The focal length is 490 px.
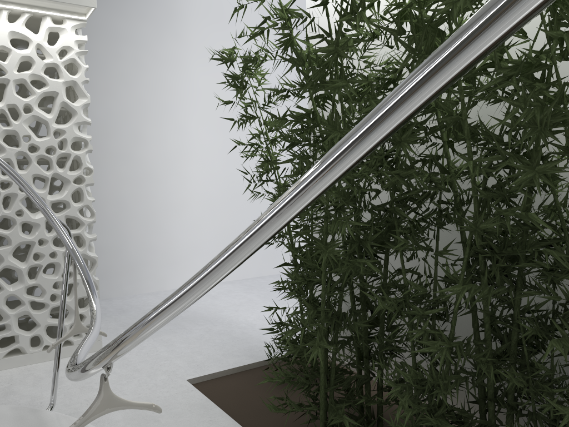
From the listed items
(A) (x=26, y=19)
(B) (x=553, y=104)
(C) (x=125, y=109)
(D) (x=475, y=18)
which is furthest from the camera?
(C) (x=125, y=109)

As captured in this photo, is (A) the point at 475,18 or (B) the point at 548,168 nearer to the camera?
(A) the point at 475,18

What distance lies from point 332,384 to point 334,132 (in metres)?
1.55

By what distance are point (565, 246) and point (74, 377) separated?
219cm

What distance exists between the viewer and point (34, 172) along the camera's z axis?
172 inches

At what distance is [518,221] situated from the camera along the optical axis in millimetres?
2250

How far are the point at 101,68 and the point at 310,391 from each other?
5.52 metres

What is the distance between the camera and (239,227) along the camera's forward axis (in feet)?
26.6

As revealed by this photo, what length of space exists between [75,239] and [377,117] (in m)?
4.76

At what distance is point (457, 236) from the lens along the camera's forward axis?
3.25 meters

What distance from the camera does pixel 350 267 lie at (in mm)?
2639

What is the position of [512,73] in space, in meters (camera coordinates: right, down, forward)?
(0.85, -0.52, 1.84)

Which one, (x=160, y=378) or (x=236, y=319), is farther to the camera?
(x=236, y=319)

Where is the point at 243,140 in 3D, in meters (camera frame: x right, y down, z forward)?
(-0.68, -1.20, 8.08)

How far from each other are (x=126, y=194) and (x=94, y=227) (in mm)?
633

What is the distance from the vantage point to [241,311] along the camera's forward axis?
6.11 metres

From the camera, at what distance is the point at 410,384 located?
2.42 metres

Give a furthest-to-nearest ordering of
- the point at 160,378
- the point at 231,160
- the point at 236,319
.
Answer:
the point at 231,160
the point at 236,319
the point at 160,378

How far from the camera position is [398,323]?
375 cm

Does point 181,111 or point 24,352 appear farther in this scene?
point 181,111

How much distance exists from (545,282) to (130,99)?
621 centimetres

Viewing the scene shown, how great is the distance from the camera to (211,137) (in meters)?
7.77

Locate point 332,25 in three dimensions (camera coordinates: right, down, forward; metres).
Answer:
(0.41, -1.60, 4.20)
